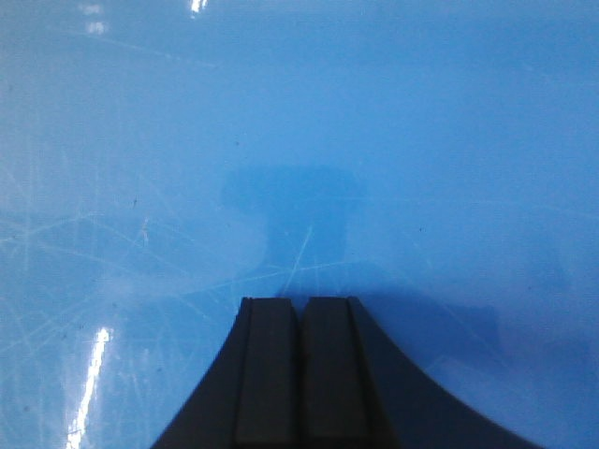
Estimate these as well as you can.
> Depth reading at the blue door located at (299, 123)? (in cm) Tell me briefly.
Roughly 12.6 cm.
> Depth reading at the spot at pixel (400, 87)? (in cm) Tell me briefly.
Roughly 12.6 cm.
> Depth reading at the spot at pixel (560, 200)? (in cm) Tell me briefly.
Roughly 12.3 cm.
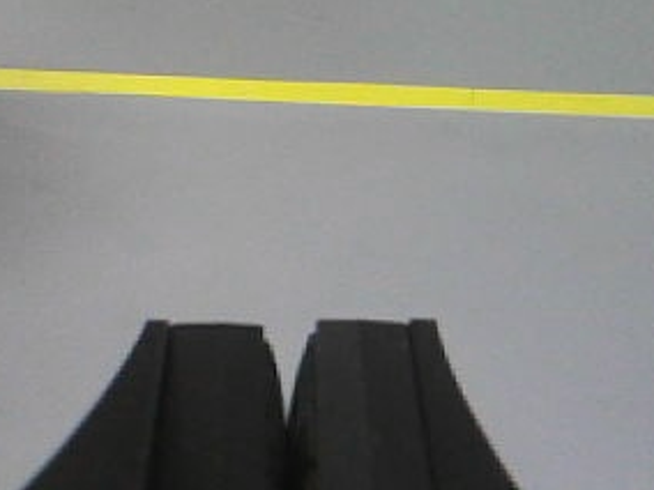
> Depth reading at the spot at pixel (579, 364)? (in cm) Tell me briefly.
Roughly 125.9 cm.
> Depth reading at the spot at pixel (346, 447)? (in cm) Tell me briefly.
Roughly 10.7 cm.
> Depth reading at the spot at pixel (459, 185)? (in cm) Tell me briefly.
Roughly 148.7 cm.
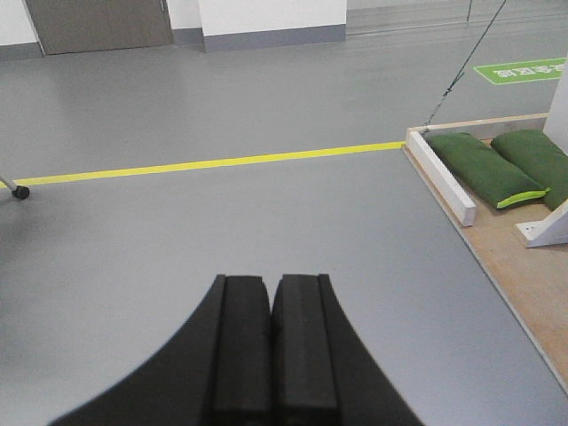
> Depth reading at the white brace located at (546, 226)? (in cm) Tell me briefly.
Roughly 129.5 cm.
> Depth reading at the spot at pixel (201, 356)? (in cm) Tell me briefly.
Roughly 10.0 cm.
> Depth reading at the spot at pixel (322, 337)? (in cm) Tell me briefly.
Roughly 11.1 cm.
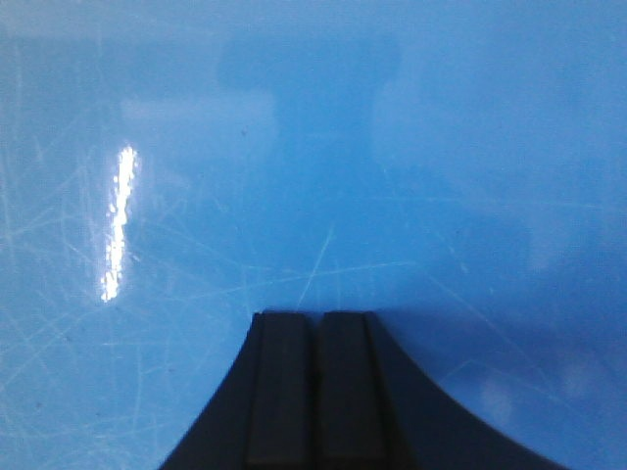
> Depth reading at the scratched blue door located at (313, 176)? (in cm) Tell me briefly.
Roughly 10.9 cm.
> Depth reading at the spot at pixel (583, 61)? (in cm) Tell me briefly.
Roughly 10.3 cm.
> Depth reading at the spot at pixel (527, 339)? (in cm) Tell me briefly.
Roughly 11.3 cm.
